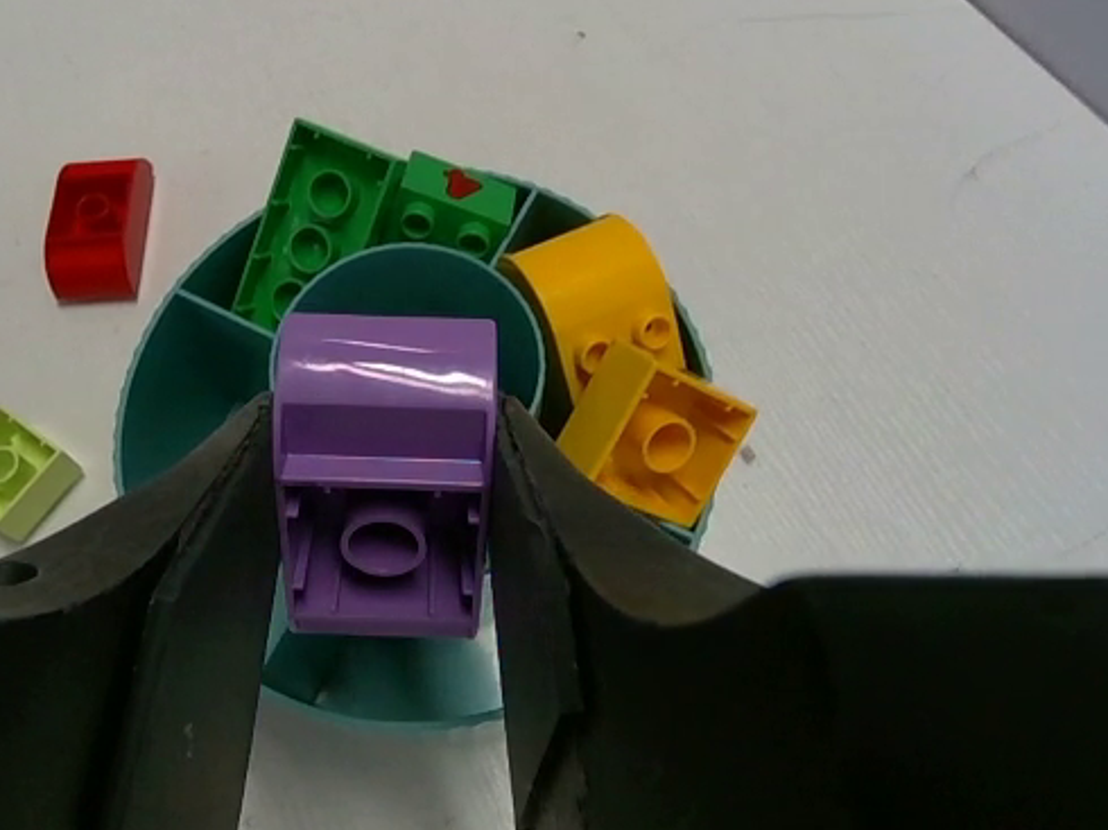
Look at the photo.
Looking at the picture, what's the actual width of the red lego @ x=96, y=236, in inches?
Roughly 1.4 inches.
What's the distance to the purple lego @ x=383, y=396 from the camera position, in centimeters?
Roughly 12.9 centimeters.
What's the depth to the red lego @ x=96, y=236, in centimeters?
Roughly 34.0 centimeters.
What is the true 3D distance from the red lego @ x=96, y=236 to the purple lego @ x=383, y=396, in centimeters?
Roughly 24.7 centimeters.
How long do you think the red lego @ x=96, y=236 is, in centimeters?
Roughly 5.7 centimeters.
